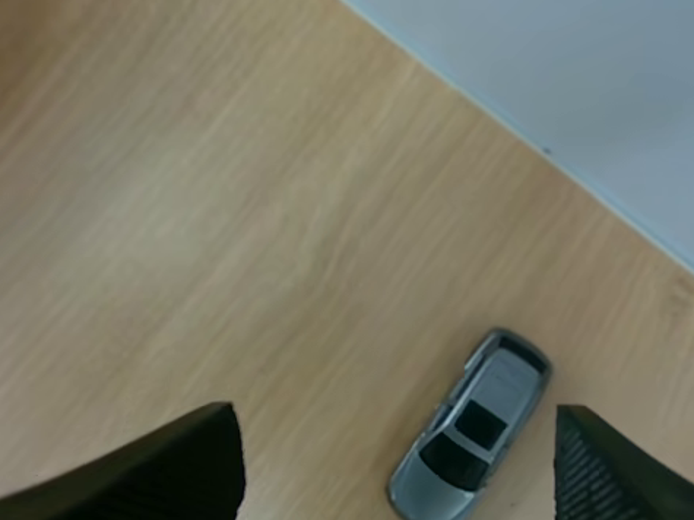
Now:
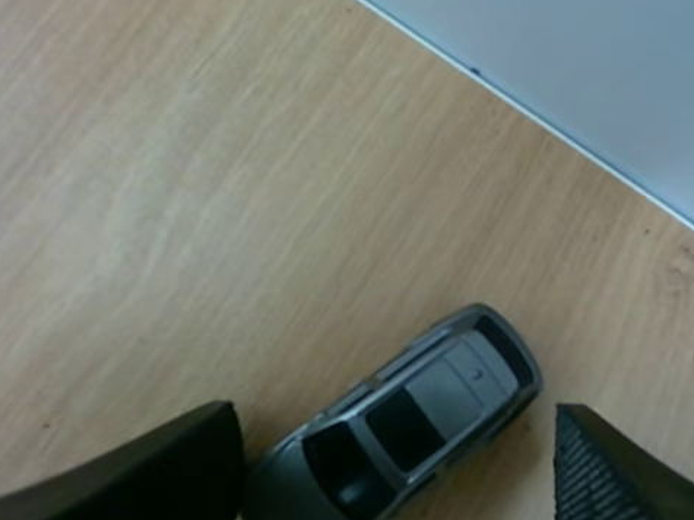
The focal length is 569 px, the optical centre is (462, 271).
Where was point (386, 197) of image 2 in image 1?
[483, 236]
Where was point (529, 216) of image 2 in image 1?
[578, 254]
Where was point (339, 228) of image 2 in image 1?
[452, 255]
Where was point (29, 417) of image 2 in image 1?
[252, 366]
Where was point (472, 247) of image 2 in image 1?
[539, 273]
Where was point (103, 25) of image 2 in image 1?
[303, 109]
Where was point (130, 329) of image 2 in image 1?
[315, 314]
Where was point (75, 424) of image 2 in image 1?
[279, 373]
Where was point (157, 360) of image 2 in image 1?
[331, 335]
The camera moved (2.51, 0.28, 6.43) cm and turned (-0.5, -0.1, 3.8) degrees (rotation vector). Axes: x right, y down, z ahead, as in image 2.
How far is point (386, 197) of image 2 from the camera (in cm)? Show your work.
In image 1: (483, 236)
Lens distortion: small
Without the rotation = (483, 236) rotated by (0.5, 0.1, -3.8) degrees = (481, 230)
Parallax in x = 481 − 386 = 95 px
Pixels from centre = 481 − 462 = 19 px
Depth = (focal length × move right − pixels from centre × move ahead) ÷ parallax = (569 × 2.51 − 19 × 6.43) ÷ 95 = (1428.19 − 122.17) ÷ 95 = 1306.02 ÷ 95 = 13.7 cm
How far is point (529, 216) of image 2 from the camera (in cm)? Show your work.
In image 1: (578, 254)
Lens distortion: small
Without the rotation = (578, 254) rotated by (0.5, 0.1, -3.8) degrees = (578, 241)
Parallax in x = 578 − 529 = 49 px
Pixels from centre = 578 − 462 = 116 px
Depth = (focal length × move right − pixels from centre × move ahead) ÷ parallax = (569 × 2.51 − 116 × 6.43) ÷ 49 = (1428.19 − 745.88) ÷ 49 = 682.31 ÷ 49 = 13.9 cm
